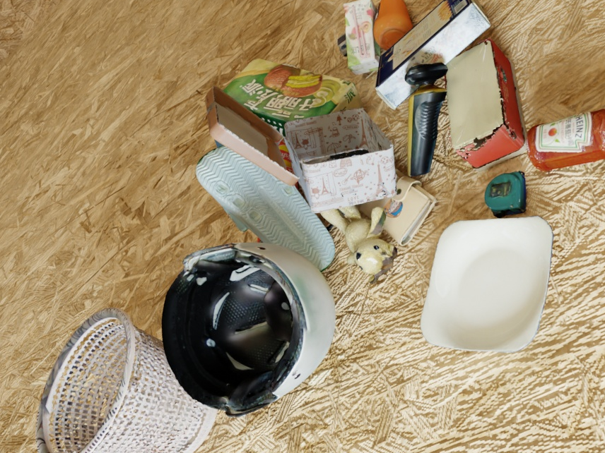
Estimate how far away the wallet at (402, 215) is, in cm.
93.1
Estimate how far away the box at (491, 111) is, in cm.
87.4
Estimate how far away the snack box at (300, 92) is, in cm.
111.3
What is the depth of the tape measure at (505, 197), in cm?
81.4
